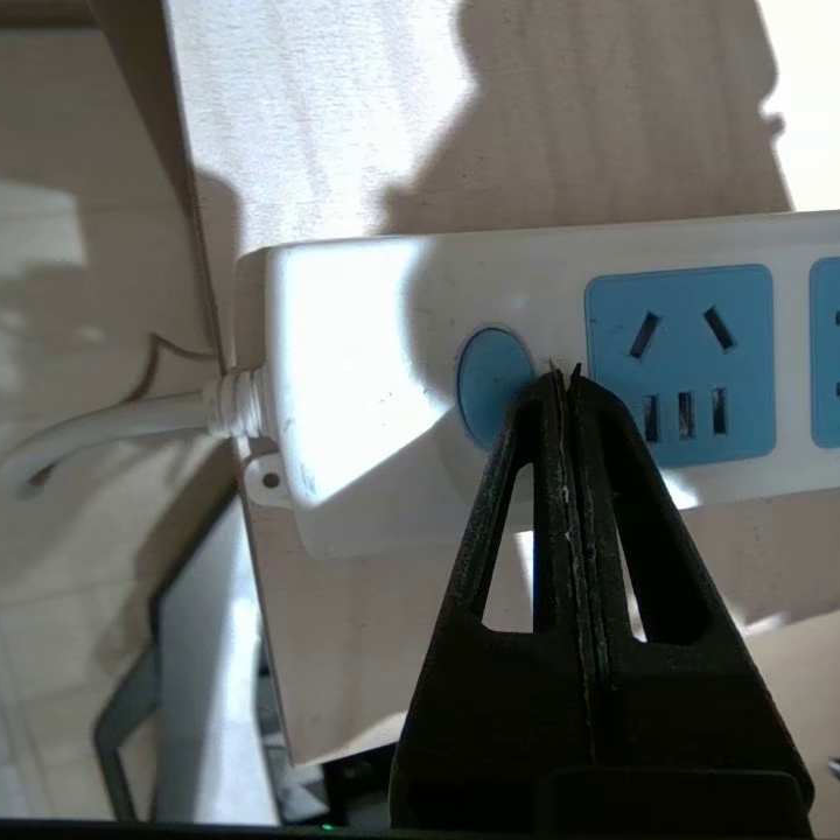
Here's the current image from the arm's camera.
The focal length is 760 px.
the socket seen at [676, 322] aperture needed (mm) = 34
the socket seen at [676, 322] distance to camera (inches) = 5.2
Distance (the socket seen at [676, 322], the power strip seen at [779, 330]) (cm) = 2.0
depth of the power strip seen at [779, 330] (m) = 0.135
